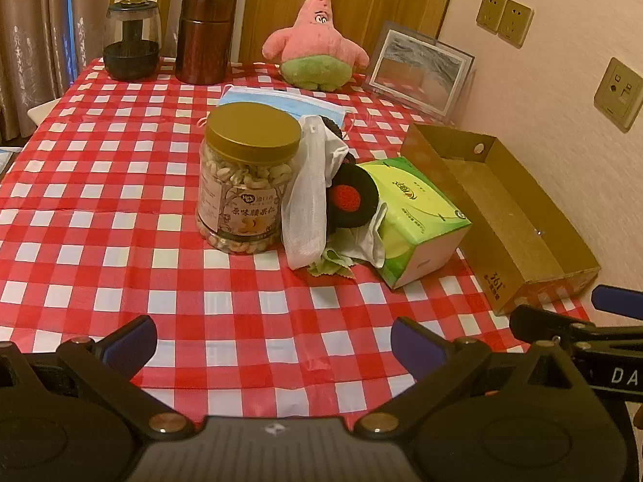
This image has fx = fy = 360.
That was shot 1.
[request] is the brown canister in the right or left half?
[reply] left
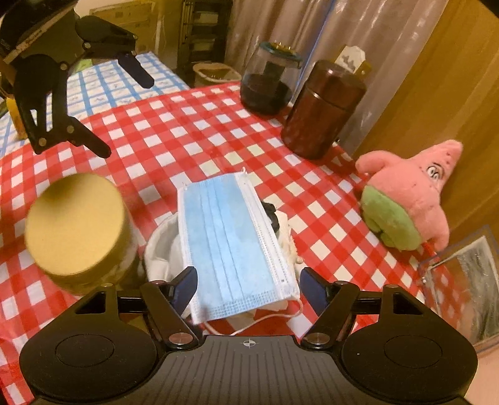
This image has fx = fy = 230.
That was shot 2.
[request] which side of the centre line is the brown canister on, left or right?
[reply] right
